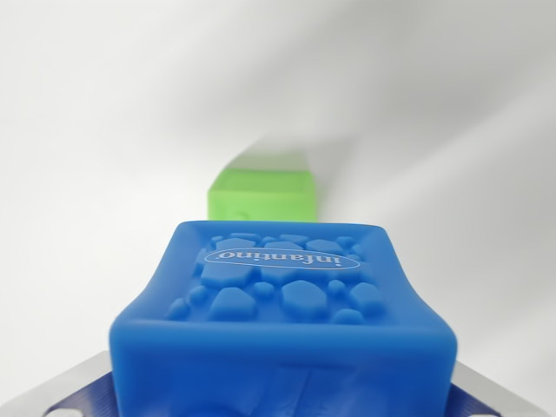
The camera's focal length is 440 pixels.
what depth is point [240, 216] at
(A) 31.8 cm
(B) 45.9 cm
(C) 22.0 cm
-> C
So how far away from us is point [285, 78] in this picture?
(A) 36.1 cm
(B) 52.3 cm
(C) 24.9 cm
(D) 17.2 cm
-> C
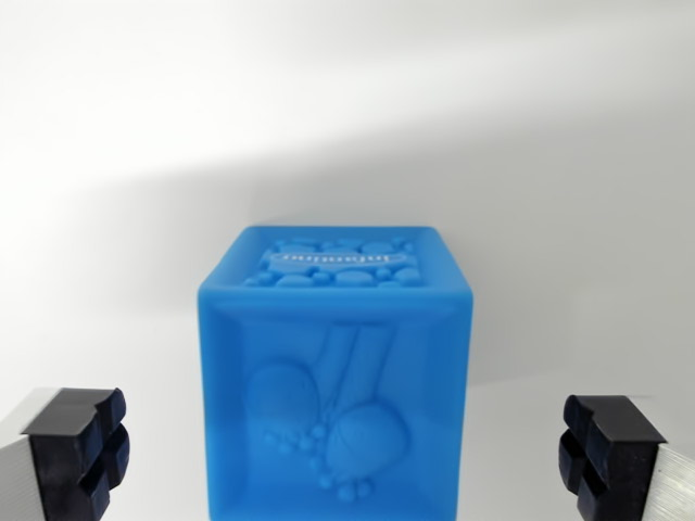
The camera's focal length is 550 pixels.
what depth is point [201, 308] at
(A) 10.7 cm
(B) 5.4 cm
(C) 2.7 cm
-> A
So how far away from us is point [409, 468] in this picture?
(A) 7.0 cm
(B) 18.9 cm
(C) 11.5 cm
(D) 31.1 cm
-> C
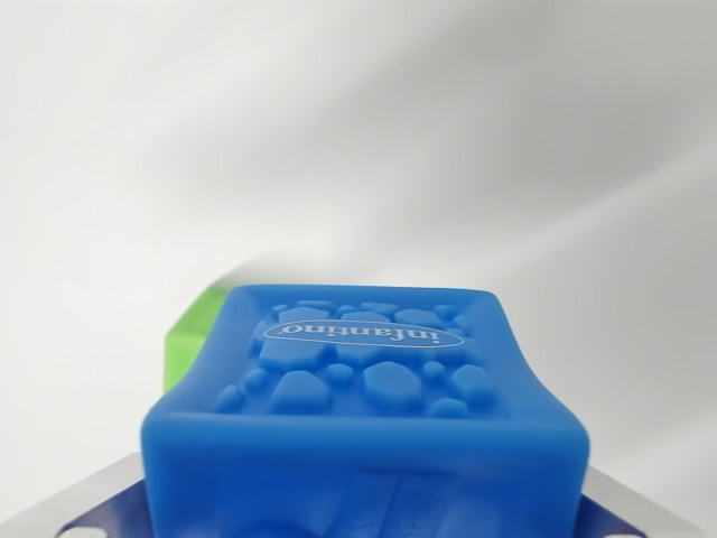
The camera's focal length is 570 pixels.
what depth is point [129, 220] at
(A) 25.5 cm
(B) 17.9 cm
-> A
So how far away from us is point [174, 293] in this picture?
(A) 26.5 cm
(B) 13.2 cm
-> A
